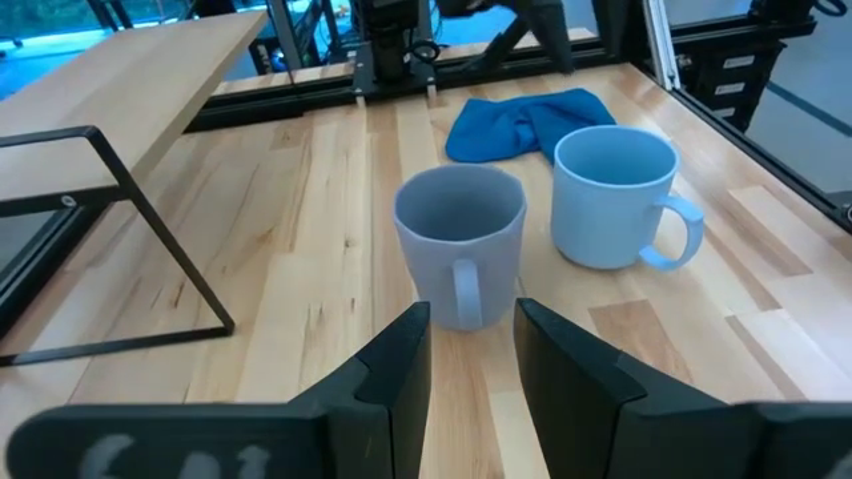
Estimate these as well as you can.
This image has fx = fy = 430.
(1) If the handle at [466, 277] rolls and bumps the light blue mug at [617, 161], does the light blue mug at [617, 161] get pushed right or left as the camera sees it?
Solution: right
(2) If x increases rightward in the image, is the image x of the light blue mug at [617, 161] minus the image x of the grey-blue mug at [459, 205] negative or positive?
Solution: positive
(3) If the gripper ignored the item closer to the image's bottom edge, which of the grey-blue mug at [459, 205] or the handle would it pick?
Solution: the grey-blue mug
